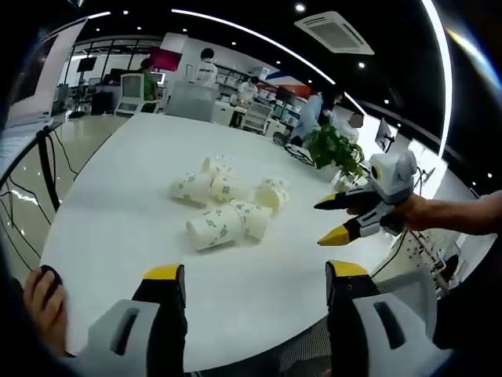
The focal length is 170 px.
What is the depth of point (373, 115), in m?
4.396
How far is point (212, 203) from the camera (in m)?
0.382
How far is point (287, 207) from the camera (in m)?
0.500
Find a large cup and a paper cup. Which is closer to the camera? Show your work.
Large cup: pixel (274, 198), depth ≈ 40.0 cm
Paper cup: pixel (220, 225), depth ≈ 26.4 cm
Compare the depths: 26.4 < 40.0
Closer to the camera: paper cup
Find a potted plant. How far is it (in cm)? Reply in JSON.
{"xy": [333, 153], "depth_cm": 80.4}
